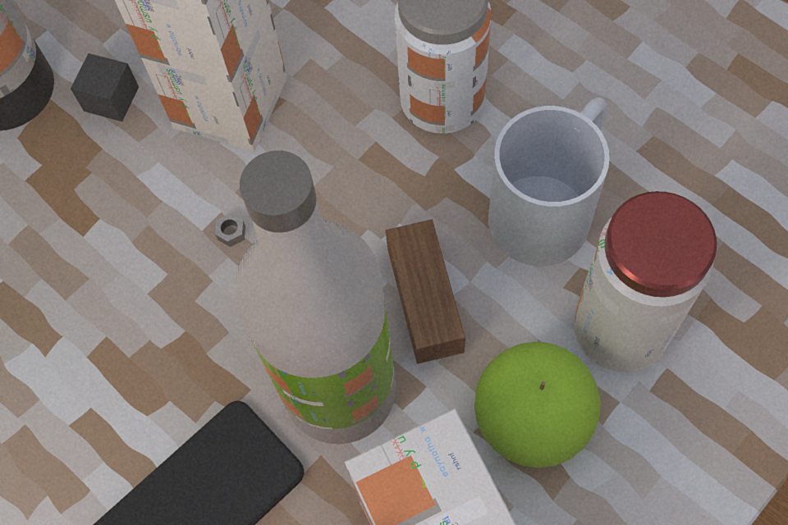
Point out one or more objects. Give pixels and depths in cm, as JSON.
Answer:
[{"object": "jar", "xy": [643, 280], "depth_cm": 57.8}, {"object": "nut", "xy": [226, 223], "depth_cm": 76.1}]

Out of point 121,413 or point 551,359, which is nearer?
point 551,359

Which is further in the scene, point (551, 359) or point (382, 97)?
point (382, 97)

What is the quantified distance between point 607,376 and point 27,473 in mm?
389

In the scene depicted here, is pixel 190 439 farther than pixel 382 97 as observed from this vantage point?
No

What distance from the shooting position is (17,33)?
2.457 ft

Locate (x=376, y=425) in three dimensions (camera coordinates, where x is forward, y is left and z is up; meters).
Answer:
(0.695, 0.012, -0.106)

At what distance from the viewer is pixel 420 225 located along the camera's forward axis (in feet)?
2.379

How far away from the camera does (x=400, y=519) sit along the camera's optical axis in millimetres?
548

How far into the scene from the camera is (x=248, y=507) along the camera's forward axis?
679 mm

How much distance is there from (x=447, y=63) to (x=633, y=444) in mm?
276

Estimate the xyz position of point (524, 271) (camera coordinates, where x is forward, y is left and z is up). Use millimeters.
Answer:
(743, -91, -7)

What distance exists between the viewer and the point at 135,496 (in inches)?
26.95

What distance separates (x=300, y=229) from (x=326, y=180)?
1.077 feet

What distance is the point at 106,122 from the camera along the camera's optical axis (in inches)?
31.67

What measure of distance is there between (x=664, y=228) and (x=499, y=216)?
146mm

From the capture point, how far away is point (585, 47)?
2.669 ft

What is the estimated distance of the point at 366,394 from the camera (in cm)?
62.2
